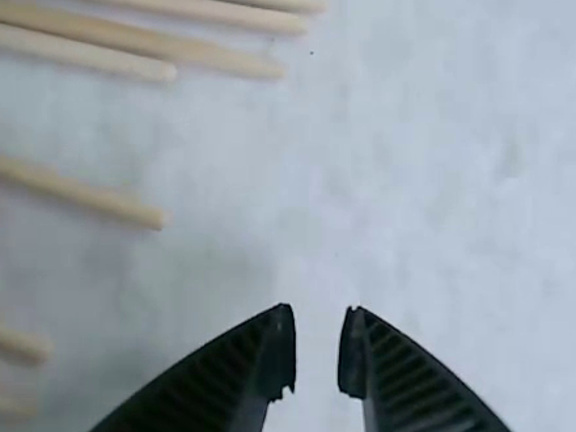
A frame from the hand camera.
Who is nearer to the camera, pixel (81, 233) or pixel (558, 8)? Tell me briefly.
That's pixel (81, 233).
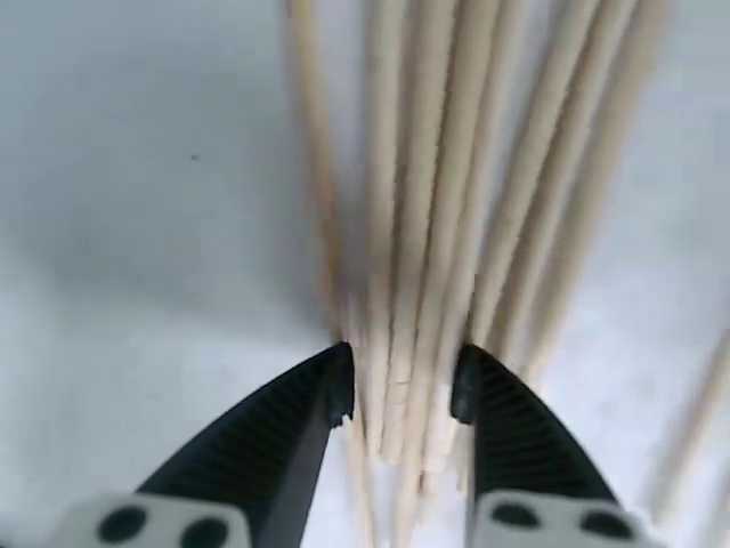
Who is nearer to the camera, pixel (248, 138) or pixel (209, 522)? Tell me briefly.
That's pixel (209, 522).
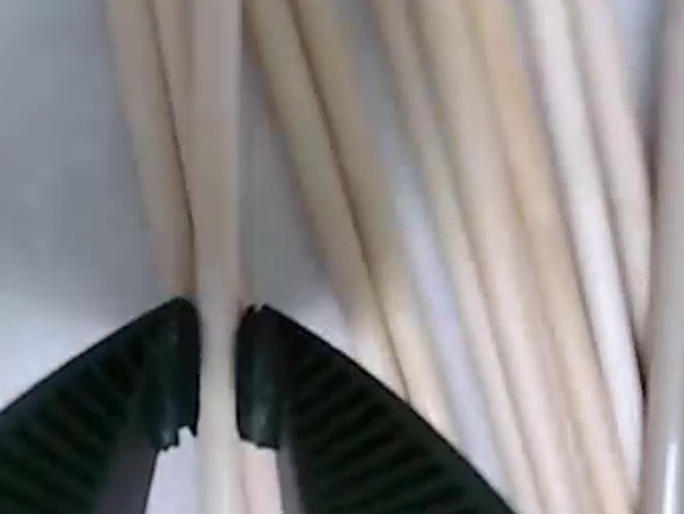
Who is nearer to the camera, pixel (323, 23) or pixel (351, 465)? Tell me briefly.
That's pixel (351, 465).
